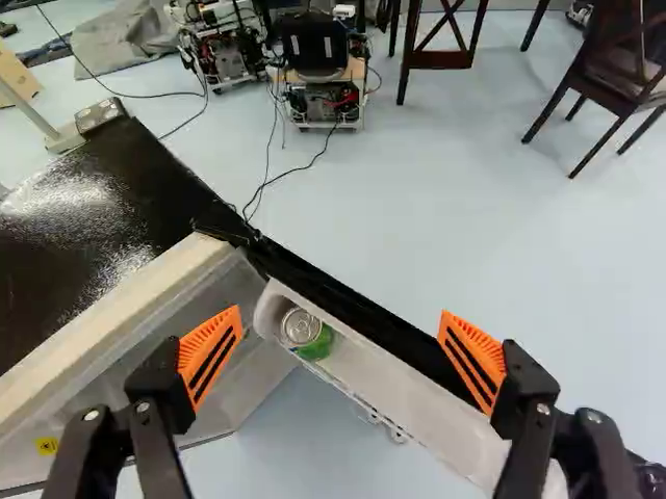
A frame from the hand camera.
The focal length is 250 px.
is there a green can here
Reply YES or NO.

YES

